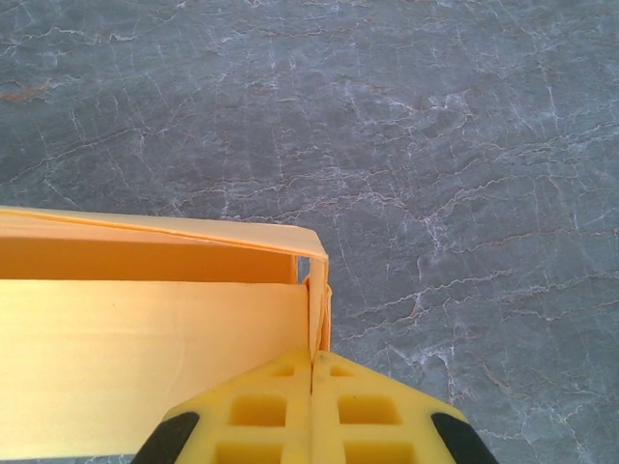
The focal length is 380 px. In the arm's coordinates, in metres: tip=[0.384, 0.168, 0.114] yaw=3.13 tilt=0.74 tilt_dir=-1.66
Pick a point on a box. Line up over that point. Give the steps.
Box: at (145, 338)
Going straight down, the gripper lands at: (299, 354)
Gap right in the image ≈ -0.041 m
Gap up in the image ≈ 0.008 m
Image right, in the arm's axes = (cos(yaw), sin(yaw)) = (cos(3.13), sin(3.13)) = (-1.000, 0.012)
Image up, in the arm's axes = (-sin(yaw), cos(yaw)) = (-0.012, -1.000)
Move = gap right × image right + gap up × image up = -0.041 × (-1.000, 0.012) + 0.008 × (-0.012, -1.000) = (0.041, -0.008) m
New position = tip + move = (0.384, 0.168) + (0.041, -0.008) = (0.425, 0.160) m
Length of the move = √(0.041² + (-0.008)²) = 0.042 m
Lined up to begin with (within 0.02 m)? 0.042 ≥ 0.02, so no
